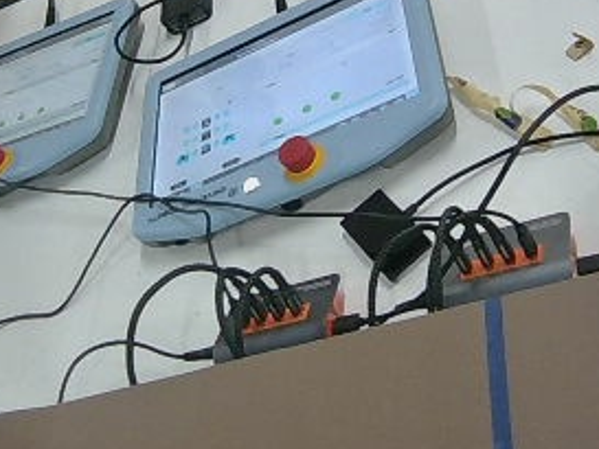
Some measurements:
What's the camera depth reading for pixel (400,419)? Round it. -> 55 cm
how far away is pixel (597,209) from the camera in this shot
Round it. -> 68 cm
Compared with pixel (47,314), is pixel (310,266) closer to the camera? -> yep
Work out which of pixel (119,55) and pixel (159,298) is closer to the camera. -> pixel (159,298)
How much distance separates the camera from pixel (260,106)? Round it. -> 89 cm
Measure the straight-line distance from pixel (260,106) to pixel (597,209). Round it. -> 32 cm
